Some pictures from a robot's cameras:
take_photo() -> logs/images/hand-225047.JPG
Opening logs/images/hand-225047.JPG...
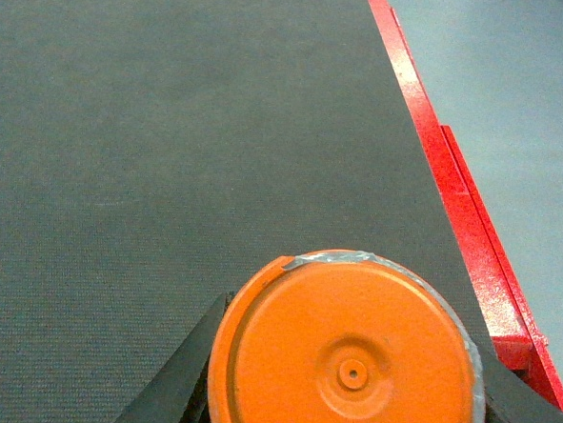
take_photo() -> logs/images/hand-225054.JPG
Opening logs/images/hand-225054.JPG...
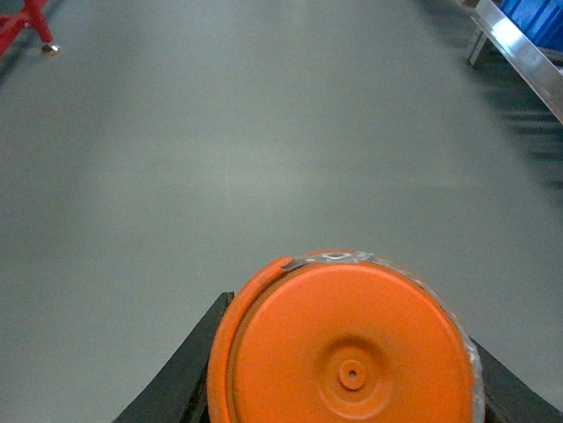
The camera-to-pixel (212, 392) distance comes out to 2.4 in.
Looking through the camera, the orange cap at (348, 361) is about 2.5 in away.
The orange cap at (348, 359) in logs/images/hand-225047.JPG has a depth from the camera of 2.4 in.
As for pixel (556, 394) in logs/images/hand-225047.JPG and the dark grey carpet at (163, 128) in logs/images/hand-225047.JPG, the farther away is the dark grey carpet at (163, 128) in logs/images/hand-225047.JPG.
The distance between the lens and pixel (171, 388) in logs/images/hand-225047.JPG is 2.4 in.
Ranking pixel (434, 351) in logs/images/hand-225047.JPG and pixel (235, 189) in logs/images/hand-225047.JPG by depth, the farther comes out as pixel (235, 189) in logs/images/hand-225047.JPG.
